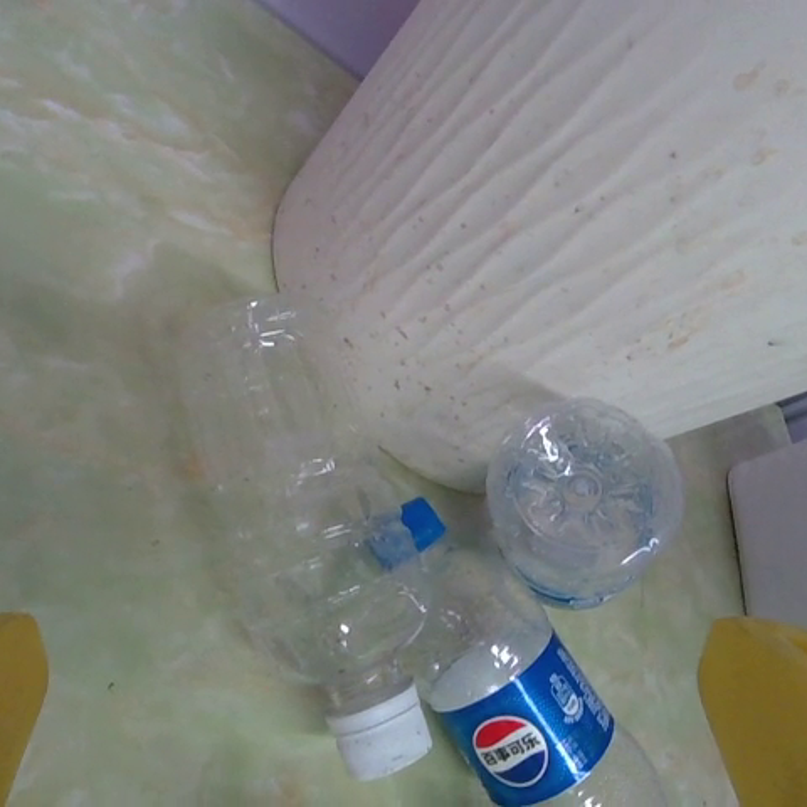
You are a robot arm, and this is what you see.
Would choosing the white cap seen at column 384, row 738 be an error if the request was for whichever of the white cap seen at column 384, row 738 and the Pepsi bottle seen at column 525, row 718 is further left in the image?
no

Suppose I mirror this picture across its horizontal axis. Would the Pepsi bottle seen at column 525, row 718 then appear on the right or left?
right

